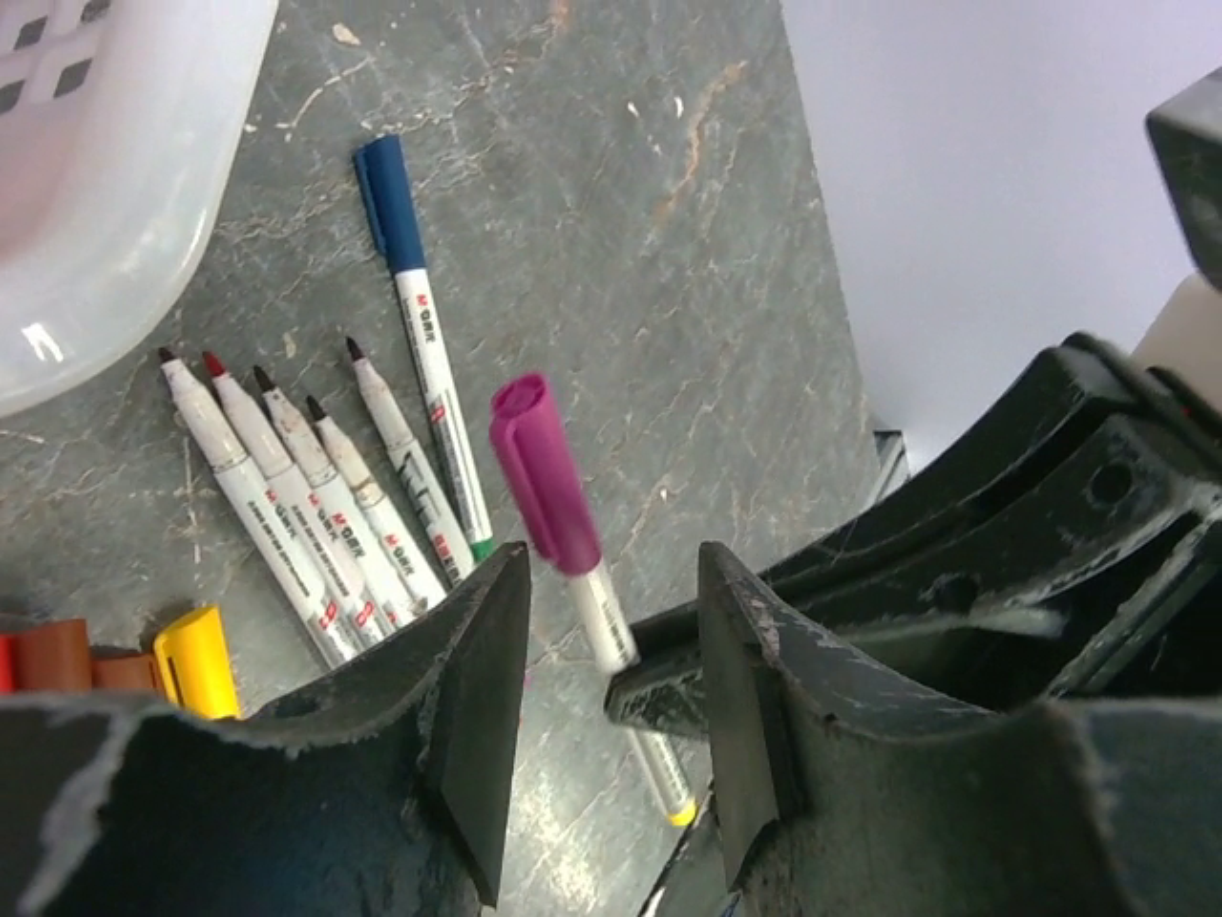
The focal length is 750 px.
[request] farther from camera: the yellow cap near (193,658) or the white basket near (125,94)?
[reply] The yellow cap is further away.
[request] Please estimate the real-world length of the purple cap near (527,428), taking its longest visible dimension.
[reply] 4 centimeters, roughly.
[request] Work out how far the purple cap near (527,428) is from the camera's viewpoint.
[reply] The depth is 13 centimeters.
